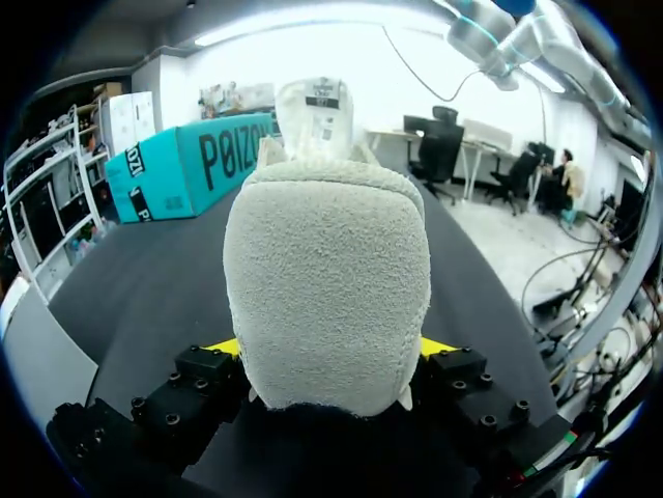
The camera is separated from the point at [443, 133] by 1.65 m.
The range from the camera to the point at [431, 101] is 2.29 m.
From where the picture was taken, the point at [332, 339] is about 0.06 m away.
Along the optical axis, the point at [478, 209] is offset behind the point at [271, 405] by 2.18 m.
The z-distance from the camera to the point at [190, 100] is 2.29 m.
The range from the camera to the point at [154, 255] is 0.22 m.
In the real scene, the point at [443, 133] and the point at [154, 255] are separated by 2.25 m, point to point.
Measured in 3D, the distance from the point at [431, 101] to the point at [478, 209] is 1.65 m.
